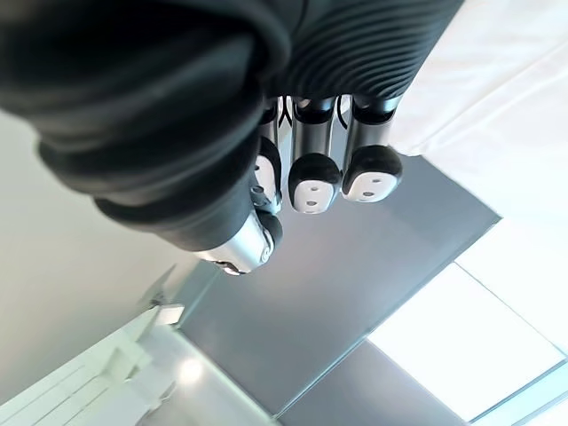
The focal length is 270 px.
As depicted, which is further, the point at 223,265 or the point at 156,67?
the point at 223,265

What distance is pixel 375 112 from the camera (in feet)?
0.364

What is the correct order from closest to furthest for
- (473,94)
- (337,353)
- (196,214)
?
(196,214)
(473,94)
(337,353)

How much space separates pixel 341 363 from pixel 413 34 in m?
1.266

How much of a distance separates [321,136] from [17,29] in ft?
0.371

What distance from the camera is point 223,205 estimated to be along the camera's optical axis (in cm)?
6.5

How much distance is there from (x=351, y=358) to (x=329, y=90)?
1.247 metres

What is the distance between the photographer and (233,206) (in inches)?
2.73

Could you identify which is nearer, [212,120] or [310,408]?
[212,120]

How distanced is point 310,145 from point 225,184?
0.084m

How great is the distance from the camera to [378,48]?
0.231 ft

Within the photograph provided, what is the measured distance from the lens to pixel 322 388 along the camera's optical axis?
115.9 centimetres

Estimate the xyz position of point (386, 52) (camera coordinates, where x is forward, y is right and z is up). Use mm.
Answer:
(73, 30, 46)

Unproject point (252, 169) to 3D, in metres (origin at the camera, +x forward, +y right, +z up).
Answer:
(0.070, -0.006, 0.014)

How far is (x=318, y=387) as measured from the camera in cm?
115.9

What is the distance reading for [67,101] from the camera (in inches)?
1.53

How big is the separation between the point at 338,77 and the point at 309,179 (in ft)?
0.175

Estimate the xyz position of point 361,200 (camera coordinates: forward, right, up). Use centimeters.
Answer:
(13.6, 4.3, 1.2)

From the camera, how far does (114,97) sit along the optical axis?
0.039 metres

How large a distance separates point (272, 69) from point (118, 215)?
47 millimetres

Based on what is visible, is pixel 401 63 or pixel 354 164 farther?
pixel 354 164

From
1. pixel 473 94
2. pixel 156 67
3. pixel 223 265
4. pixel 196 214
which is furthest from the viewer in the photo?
pixel 473 94

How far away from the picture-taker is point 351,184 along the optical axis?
0.420ft
